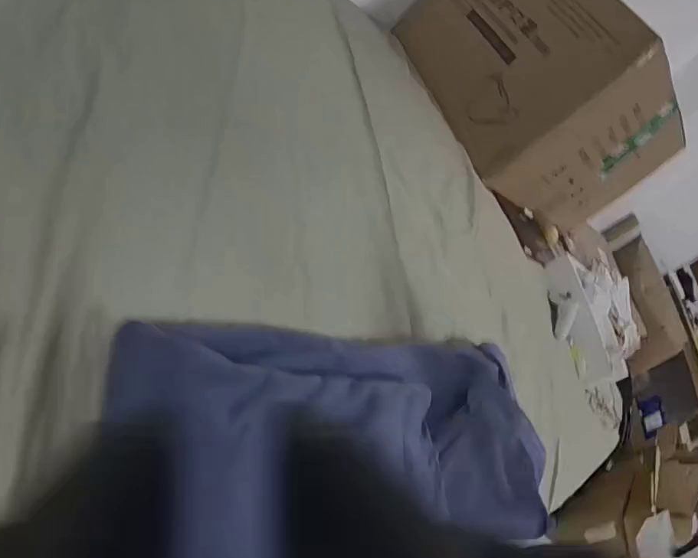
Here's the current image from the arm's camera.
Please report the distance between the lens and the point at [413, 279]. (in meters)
0.455 m.
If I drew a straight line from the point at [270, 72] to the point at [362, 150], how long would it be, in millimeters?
147 mm.
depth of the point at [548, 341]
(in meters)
0.732 m.
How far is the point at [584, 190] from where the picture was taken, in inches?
40.6 in.
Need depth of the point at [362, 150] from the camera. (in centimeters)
52.5 cm.
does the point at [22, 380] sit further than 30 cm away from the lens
No.
